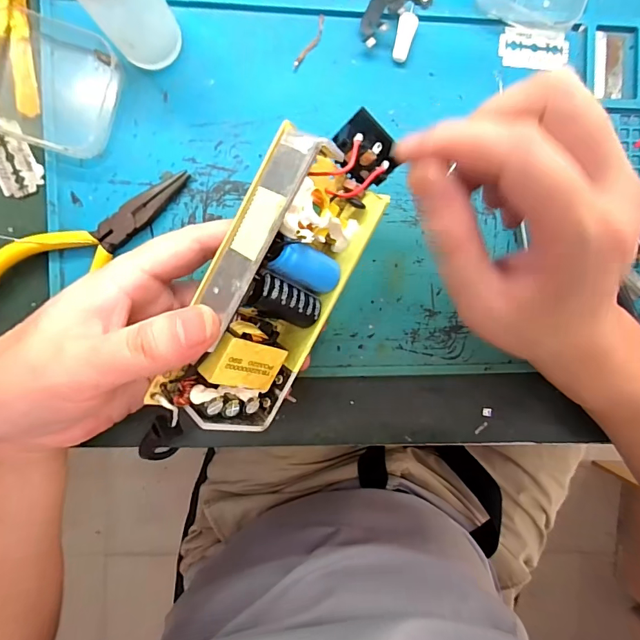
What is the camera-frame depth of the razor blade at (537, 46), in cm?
24.5
